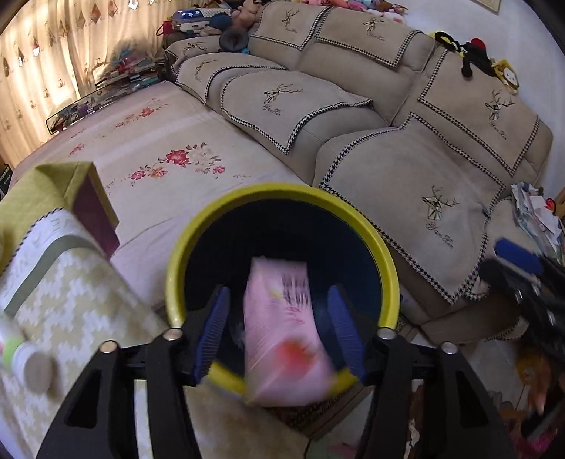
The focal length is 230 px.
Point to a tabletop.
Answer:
(67, 287)

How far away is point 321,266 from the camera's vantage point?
323mm

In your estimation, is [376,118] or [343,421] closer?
[343,421]

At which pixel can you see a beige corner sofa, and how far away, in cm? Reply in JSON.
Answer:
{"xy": [408, 169], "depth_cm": 66.2}

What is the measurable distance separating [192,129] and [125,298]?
3.969 feet

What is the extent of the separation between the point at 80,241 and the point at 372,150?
0.788 metres

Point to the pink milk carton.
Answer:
[282, 324]

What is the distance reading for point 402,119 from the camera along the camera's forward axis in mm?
938

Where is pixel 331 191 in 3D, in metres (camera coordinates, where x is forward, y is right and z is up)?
(0.758, 0.167, 0.131)

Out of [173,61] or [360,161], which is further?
[173,61]

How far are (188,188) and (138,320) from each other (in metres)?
0.800

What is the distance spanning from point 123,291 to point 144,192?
829mm

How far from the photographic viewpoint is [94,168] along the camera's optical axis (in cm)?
30.1

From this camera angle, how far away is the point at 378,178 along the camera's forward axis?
25.86 inches

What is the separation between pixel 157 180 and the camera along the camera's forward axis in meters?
0.880

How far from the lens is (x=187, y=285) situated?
0.207 m

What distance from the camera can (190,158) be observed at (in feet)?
3.212

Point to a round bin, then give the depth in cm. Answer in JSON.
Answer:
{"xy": [375, 243], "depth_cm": 24.2}

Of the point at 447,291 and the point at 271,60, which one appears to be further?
the point at 271,60

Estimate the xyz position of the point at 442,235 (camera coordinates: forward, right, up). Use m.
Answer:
(0.558, 0.478, -0.016)

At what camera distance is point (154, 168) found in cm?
92.4

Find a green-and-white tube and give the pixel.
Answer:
[8,343]
